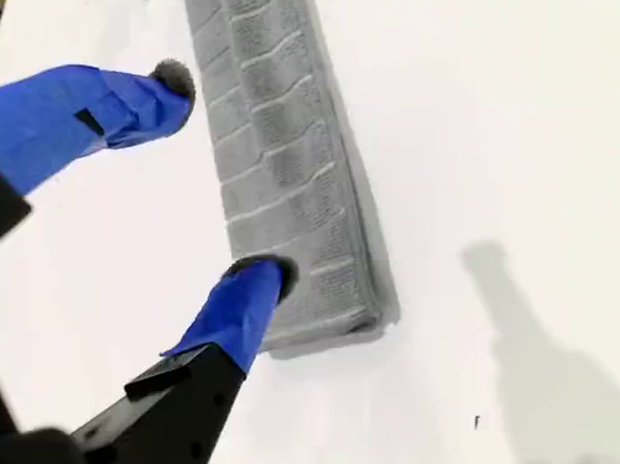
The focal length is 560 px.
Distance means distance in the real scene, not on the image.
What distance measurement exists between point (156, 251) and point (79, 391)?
236mm

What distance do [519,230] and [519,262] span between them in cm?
1.3

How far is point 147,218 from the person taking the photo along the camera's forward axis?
0.476m

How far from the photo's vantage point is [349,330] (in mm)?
288

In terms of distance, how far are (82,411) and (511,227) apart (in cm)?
52.4

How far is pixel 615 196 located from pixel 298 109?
173mm

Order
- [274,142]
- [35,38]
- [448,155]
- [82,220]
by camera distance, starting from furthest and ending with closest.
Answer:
1. [35,38]
2. [82,220]
3. [274,142]
4. [448,155]

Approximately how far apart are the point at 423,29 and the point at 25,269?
68.5 centimetres

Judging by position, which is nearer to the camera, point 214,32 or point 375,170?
point 375,170

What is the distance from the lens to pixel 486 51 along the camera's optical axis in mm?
231

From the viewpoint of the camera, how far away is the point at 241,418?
368 mm

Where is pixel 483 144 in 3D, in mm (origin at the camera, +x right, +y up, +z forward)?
(73, 37, 233)

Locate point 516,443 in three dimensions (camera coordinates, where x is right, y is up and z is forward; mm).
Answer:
(82, -83, 224)

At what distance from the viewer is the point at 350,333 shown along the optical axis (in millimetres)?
292

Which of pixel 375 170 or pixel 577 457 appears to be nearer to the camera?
pixel 577 457

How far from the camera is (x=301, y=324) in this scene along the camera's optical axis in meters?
0.305

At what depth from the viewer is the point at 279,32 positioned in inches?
12.64

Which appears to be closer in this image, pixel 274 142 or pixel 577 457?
pixel 577 457

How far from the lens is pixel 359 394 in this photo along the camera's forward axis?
0.941ft

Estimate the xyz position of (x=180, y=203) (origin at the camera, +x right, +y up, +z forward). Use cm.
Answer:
(-10.0, 2.2, 43.2)

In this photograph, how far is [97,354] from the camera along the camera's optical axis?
565 millimetres

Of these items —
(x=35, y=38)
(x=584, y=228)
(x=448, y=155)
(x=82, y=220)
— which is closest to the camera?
(x=584, y=228)

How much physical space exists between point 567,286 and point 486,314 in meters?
0.036
